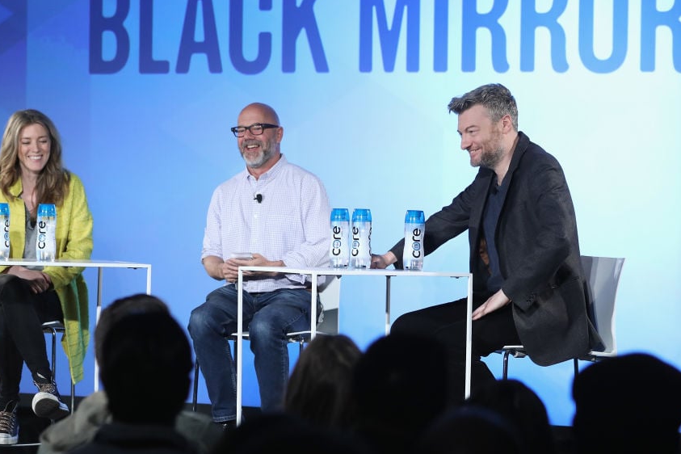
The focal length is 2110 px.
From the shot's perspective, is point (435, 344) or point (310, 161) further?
point (310, 161)

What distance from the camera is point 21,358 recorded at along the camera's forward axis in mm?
8959

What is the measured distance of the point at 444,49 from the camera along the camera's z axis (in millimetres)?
11192

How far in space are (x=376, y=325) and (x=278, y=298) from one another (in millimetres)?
2555

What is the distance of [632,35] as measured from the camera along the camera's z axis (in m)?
10.7

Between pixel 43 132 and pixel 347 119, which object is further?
pixel 347 119

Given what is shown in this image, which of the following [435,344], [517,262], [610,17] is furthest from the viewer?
[610,17]

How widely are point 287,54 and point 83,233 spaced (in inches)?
107

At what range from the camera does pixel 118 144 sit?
12211mm

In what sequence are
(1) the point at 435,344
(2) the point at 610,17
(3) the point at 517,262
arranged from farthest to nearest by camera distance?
(2) the point at 610,17
(3) the point at 517,262
(1) the point at 435,344

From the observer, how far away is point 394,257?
859 cm

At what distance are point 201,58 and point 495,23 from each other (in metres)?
1.85

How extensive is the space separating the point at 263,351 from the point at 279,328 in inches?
4.4

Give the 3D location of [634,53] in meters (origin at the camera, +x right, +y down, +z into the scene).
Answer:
(1.49, -0.88, 10.69)

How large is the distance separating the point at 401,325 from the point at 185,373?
4949 mm

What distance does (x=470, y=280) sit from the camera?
7.67 metres

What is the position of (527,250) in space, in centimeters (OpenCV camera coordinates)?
(72, 9, 815)

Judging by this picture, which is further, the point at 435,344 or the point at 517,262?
the point at 517,262

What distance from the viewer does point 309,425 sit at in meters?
2.50

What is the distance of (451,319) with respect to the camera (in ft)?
27.5

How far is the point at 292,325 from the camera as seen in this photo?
341 inches

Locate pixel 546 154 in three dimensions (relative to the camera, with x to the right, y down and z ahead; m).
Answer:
(0.81, -0.28, 8.29)

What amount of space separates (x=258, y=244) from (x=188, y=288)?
2.68 m
